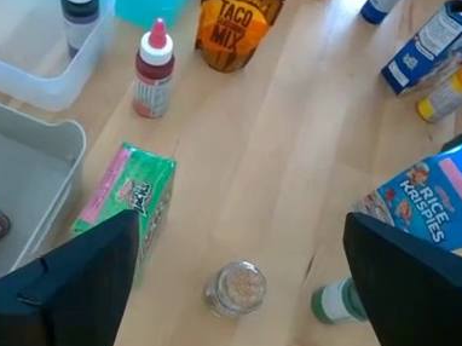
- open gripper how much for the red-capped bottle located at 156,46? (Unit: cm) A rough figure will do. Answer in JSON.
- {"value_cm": 3}
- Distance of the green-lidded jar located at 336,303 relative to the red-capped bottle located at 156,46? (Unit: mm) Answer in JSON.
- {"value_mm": 259}
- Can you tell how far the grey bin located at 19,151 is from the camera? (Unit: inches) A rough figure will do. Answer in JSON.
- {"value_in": 14}
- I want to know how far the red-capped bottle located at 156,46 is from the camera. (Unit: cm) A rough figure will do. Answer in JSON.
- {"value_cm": 33}
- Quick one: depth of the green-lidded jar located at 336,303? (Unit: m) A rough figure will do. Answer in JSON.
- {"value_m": 0.32}
